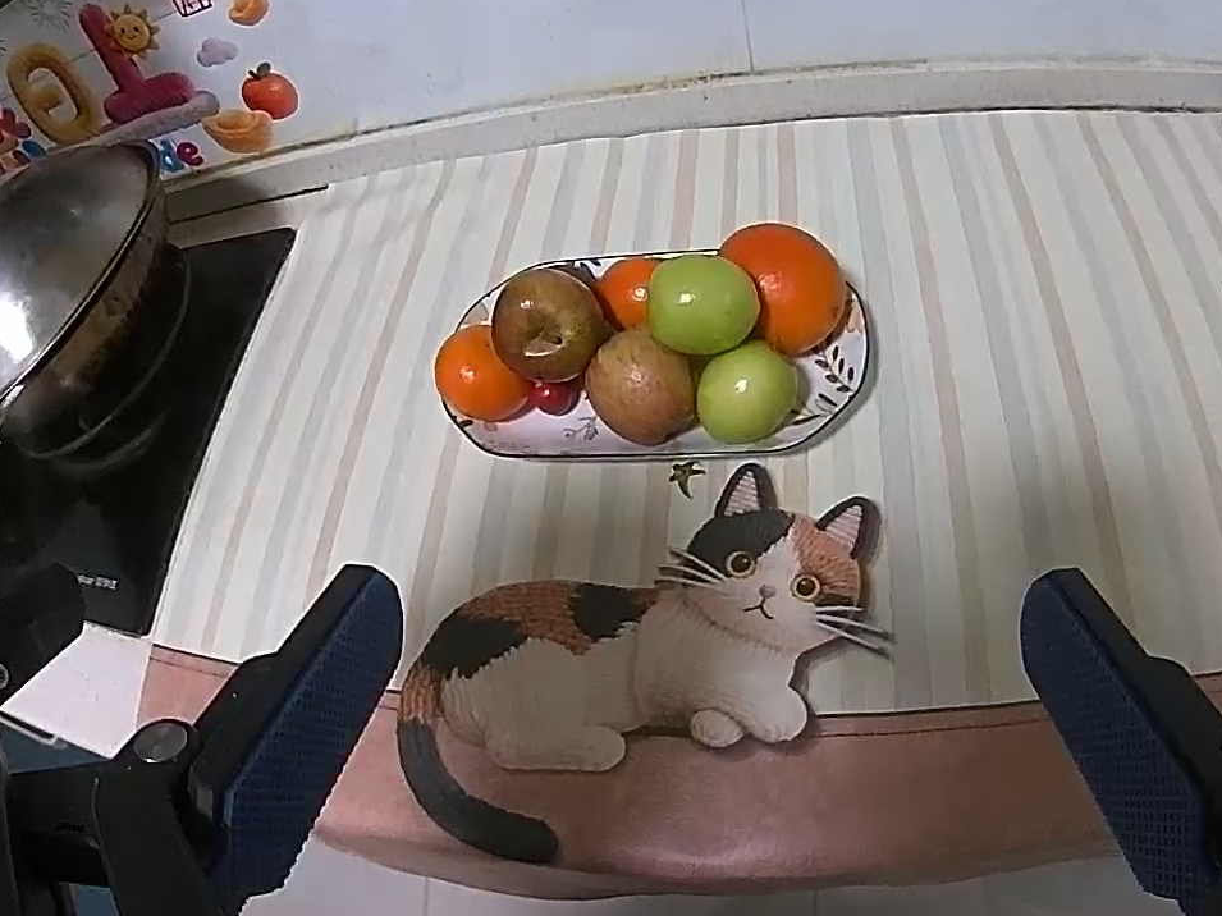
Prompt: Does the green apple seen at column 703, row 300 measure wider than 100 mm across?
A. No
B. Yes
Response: A.

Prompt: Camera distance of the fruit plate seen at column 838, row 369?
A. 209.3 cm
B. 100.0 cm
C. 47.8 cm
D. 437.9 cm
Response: C.

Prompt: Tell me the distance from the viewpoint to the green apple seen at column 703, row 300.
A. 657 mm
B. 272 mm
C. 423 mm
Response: C.

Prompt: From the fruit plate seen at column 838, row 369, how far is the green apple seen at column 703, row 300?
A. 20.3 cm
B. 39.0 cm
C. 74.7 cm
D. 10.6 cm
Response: D.

